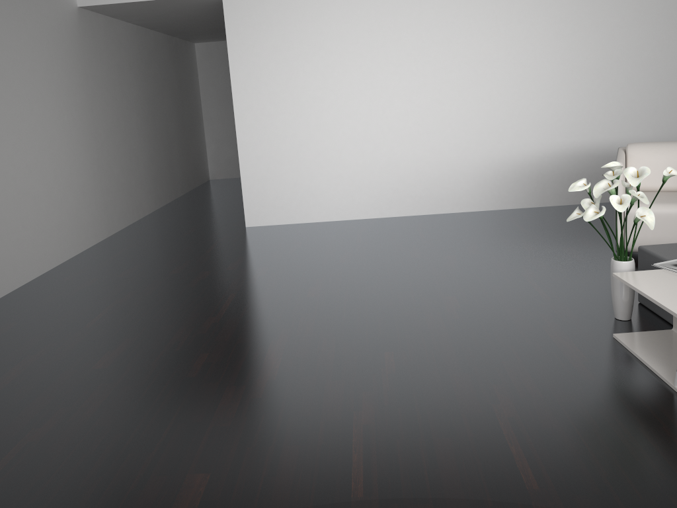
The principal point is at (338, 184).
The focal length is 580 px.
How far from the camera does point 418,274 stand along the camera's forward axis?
392 centimetres

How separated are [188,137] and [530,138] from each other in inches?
206

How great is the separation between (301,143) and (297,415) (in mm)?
3661

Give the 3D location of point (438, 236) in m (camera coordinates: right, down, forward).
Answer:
(0.83, 0.44, 4.88)

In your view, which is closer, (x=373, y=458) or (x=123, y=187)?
(x=373, y=458)

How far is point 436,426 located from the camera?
2134mm

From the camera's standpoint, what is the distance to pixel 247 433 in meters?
2.19

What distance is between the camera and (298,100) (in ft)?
18.5

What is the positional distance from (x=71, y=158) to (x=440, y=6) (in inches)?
144

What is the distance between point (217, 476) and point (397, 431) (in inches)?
25.5

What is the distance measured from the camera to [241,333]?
124 inches

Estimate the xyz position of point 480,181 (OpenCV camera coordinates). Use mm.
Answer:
(1394, -25, 5695)

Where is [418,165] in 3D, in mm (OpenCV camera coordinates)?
(779, -187, 5694)

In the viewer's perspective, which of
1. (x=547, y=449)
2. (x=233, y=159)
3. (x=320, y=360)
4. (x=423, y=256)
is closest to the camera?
(x=547, y=449)

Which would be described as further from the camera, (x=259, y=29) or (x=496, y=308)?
(x=259, y=29)

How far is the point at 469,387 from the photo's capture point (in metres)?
2.39

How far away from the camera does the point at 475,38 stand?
5493 mm

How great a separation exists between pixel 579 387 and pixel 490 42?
3853mm

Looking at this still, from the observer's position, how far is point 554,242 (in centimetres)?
443

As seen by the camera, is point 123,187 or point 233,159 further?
point 233,159

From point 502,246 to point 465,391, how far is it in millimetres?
2222

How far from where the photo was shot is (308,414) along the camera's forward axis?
2286 millimetres

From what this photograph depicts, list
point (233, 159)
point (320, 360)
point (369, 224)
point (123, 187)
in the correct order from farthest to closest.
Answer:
point (233, 159) → point (123, 187) → point (369, 224) → point (320, 360)
